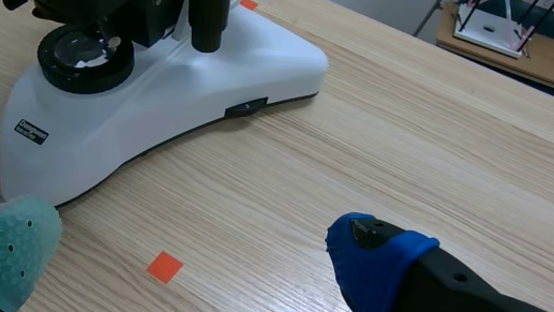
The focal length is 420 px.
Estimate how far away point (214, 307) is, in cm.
29.3
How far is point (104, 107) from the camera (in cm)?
28.6
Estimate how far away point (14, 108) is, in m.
0.289
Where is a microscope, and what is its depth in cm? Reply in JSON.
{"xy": [156, 56], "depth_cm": 31.2}
